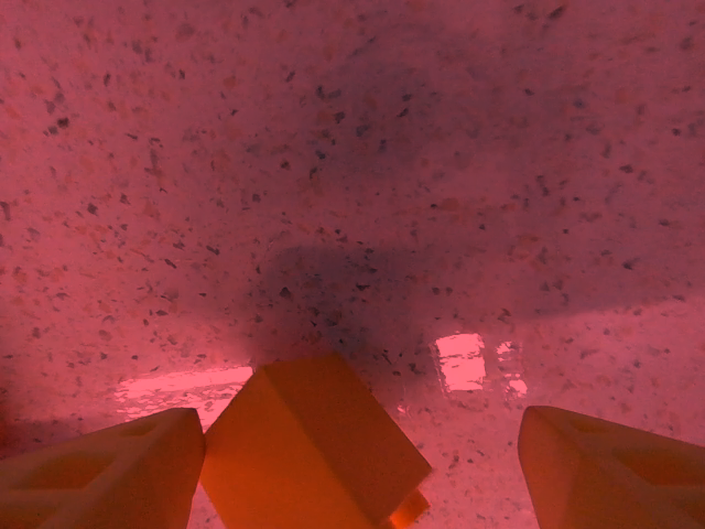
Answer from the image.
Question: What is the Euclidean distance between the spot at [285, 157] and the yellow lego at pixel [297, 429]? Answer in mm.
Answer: Just about 60 mm.

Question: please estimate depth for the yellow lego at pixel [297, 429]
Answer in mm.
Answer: About 85 mm from the camera.

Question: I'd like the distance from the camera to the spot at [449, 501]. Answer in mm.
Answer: I'd say 134 mm.

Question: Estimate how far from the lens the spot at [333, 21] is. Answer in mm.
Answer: It's 91 mm away.

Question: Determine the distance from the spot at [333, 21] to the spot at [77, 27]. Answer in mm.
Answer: They're about 55 mm apart.

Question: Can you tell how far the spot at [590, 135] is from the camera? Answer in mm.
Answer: Its depth is about 98 mm.

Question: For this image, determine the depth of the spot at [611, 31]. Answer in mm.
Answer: It's about 90 mm away.

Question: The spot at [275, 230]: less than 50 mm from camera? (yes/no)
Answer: No

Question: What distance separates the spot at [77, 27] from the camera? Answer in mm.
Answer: Estimated at 92 mm.

